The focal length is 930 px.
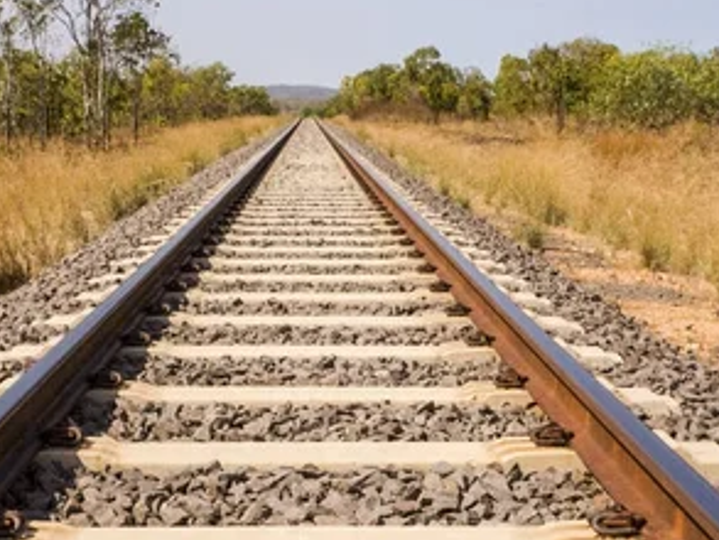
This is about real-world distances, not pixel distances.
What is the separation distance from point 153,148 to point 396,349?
19668mm

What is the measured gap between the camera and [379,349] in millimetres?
4059

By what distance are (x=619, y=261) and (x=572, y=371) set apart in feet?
19.8

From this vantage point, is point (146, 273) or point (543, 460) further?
point (146, 273)

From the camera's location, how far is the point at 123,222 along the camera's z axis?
29.7 ft

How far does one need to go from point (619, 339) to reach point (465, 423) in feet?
5.51

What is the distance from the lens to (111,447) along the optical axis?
2.82m

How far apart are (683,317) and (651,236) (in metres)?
2.81

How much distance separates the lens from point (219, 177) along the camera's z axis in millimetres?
14382

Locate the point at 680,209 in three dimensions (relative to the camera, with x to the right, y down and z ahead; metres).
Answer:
(3.75, -0.68, 11.49)

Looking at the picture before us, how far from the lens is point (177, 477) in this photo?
8.73 feet

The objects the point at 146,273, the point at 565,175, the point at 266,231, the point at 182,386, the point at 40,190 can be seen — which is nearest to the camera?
the point at 182,386

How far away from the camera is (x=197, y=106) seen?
2823 inches

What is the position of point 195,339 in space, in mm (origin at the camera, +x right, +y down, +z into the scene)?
(-760, 323, 4247)

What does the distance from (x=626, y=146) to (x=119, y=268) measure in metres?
17.2

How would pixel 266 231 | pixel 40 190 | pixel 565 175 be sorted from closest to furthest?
pixel 266 231, pixel 40 190, pixel 565 175

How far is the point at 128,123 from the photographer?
169 feet

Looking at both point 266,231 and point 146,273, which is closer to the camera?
point 146,273

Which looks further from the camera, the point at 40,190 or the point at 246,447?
the point at 40,190

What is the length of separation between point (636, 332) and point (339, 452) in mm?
2613

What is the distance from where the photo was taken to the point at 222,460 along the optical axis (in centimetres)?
276

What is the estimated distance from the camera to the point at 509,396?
11.3ft

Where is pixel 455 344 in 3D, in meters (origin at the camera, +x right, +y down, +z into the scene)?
(0.42, 0.34, 4.19)
